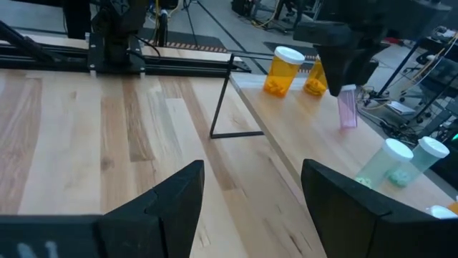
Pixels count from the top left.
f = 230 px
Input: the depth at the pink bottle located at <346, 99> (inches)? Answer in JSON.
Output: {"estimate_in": 12.9}
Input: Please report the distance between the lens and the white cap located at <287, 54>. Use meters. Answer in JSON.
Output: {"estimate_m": 0.337}
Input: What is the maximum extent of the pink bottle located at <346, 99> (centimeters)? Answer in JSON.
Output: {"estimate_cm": 6.4}
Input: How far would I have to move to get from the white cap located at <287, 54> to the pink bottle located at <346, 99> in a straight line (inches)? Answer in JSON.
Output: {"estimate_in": 4.2}
